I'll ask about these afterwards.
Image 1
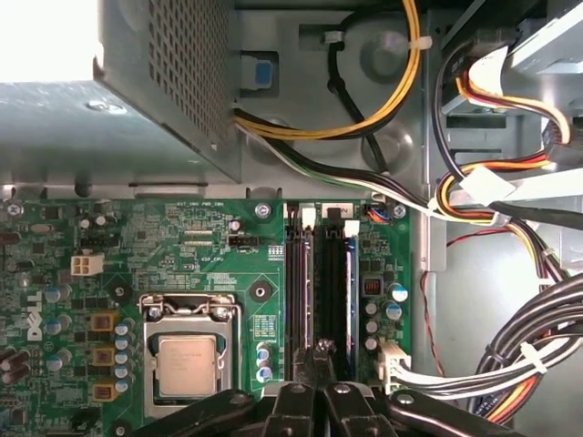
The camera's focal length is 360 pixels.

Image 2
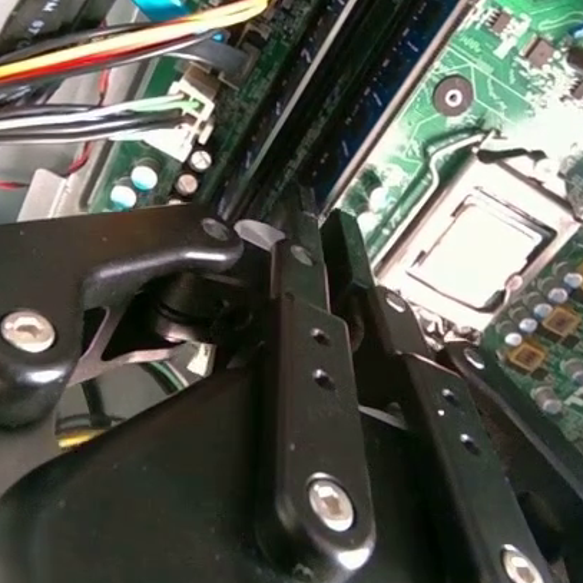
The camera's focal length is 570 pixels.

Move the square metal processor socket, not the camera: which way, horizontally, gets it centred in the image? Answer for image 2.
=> left
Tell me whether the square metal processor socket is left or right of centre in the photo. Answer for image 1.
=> left
